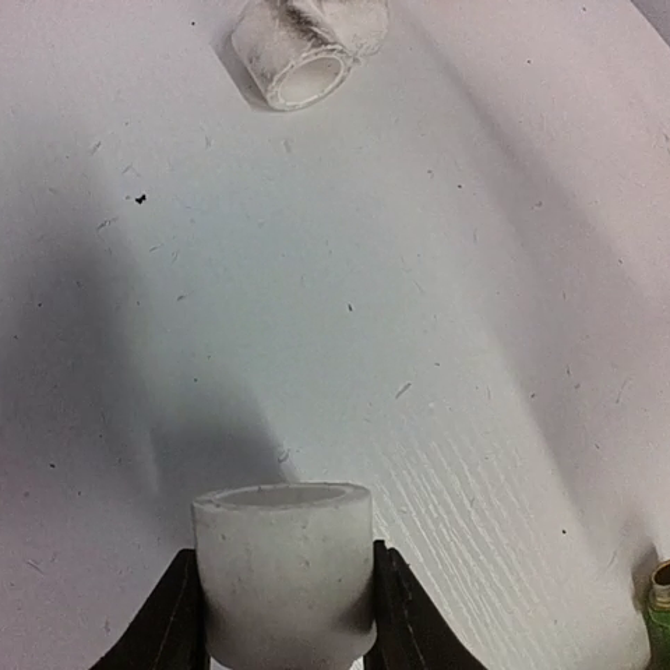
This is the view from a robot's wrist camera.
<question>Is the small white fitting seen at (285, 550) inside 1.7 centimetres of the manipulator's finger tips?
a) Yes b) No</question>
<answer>b</answer>
